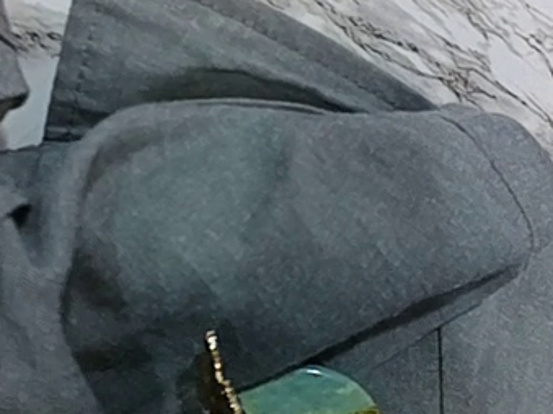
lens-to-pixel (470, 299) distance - 13.2 centimeters
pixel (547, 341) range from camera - 16.4 centimeters
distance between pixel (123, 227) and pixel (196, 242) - 1.3 centimeters
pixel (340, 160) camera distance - 11.6 centimeters
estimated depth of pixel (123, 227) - 9.1 centimeters
